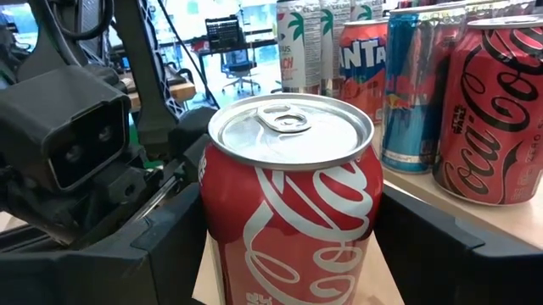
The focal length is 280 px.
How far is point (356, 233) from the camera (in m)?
0.09
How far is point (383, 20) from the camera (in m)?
0.31
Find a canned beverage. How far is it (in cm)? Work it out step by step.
Pixel: (489, 164)
Edge pixels: (488, 19), (488, 203)
Span in pixels = 203 - 19 = 184 px
Physical span ~ 12.2 cm
Depth = focal length * physical span / span in pixels = 280 * 12.2 / 184 = 18.6 cm
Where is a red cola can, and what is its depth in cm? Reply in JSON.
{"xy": [291, 174], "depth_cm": 7.9}
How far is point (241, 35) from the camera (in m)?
3.81
